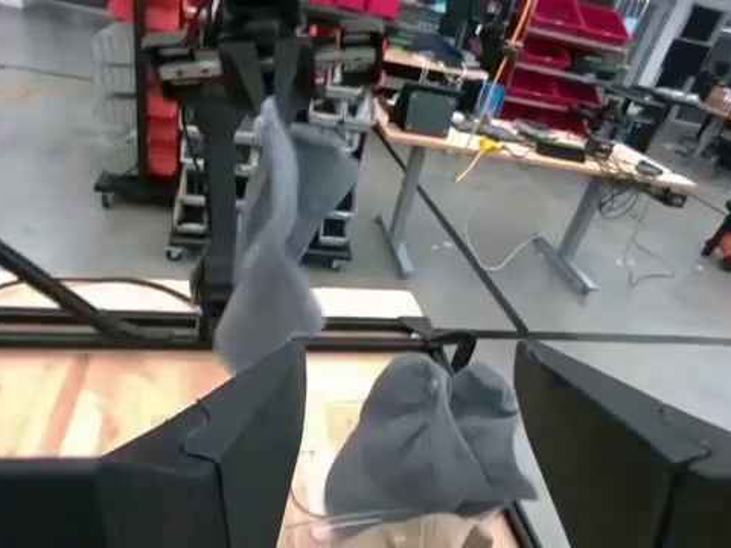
Input: How do pixel (355, 401) and pixel (550, 274) compare, which is closer to the camera?
Output: It's pixel (355, 401).
Input: How far does the camera sit from pixel (587, 99)?
Output: I'd say 5.05 metres.
Input: Along the viewing direction, how far away is pixel (142, 29)?
Output: 2.31 metres, roughly.
Input: Where along the depth axis is pixel (411, 49), counting from the camera?
Output: It's 4.43 metres away.
Input: Say whether pixel (370, 107) is located less than 5 metres from the camera that shot this.
Output: yes
Input: Give the depth of pixel (542, 86) relative to the camera.
Output: That's 5.01 metres.
